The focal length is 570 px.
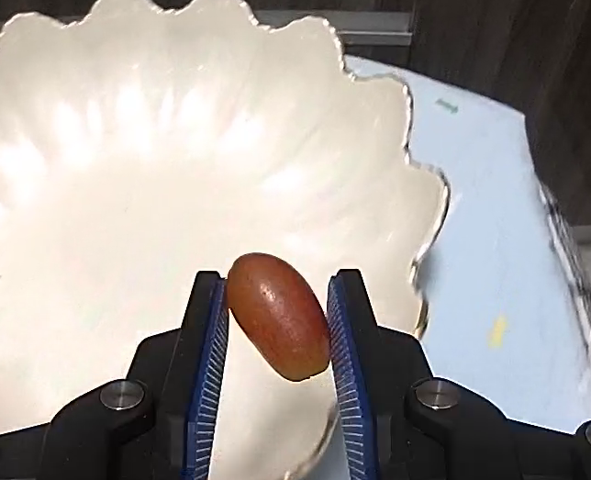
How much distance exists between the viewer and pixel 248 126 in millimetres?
306

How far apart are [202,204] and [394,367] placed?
221 millimetres

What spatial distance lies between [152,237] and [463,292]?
15.6 centimetres

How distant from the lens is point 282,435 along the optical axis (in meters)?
0.188

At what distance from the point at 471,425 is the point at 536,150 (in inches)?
25.03

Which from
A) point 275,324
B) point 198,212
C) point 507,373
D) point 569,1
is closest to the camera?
point 275,324

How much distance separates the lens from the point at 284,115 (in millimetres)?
297

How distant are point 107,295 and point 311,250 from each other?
0.330 ft

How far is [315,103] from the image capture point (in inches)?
11.28

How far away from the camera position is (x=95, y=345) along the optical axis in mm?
247

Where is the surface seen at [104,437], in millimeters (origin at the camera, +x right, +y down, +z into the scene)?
(-25, 27, 69)

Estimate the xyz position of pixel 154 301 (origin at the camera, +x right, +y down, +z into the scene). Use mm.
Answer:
(-66, 30, 263)

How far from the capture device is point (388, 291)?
0.706 feet

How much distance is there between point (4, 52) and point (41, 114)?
43 millimetres

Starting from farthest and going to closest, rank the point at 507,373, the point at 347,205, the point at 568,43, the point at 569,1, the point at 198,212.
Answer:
the point at 568,43, the point at 569,1, the point at 198,212, the point at 347,205, the point at 507,373

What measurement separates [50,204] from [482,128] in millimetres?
250

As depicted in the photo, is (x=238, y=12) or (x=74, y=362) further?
(x=238, y=12)

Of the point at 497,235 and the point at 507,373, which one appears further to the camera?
the point at 497,235

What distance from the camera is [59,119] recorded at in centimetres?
30.6

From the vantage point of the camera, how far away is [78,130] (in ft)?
1.015

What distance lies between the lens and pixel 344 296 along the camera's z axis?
0.358 ft

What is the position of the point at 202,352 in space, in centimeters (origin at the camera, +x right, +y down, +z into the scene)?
(-1.5, 1.9, 9.0)

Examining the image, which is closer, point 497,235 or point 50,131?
point 497,235
